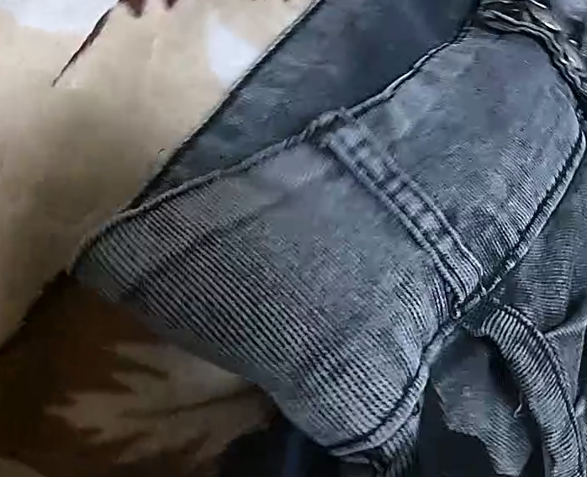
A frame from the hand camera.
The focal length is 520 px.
1. Is pixel (x=273, y=5) located more distant from the camera compared to pixel (x=237, y=251)? Return JSON.
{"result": true}
2. How far does the camera sit from pixel (x=86, y=351) (inches)? Return JSON.
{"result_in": 4.1}
3. What distance is pixel (x=435, y=384) from the camera at (inches)? Return JSON.
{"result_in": 4.0}
4. Guess how far pixel (x=462, y=301) is from the lens. I need it in inches. Return JSON.
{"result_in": 4.1}
5. How far do you reckon pixel (x=237, y=251) is from pixel (x=136, y=172) (inches)? Return JSON.
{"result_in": 1.7}
6. Let me know the depth of pixel (x=136, y=172). I need it in inches. Return JSON.
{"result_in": 4.8}
7. Checking: how far is pixel (x=393, y=108) from my camera right now (inches)? Return JSON.
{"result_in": 4.6}
